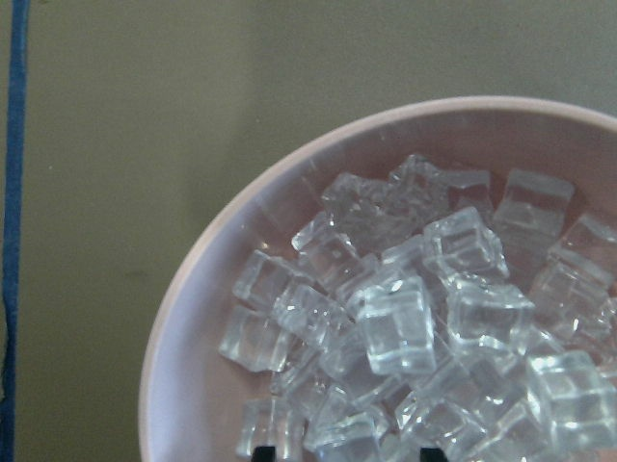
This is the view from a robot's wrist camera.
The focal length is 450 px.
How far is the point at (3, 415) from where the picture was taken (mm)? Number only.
254
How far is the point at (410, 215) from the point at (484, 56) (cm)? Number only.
9.5
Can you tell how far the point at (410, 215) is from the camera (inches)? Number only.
6.9
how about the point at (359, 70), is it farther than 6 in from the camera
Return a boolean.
True
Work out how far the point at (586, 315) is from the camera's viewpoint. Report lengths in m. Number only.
0.170
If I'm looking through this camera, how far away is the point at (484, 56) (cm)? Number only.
21.1
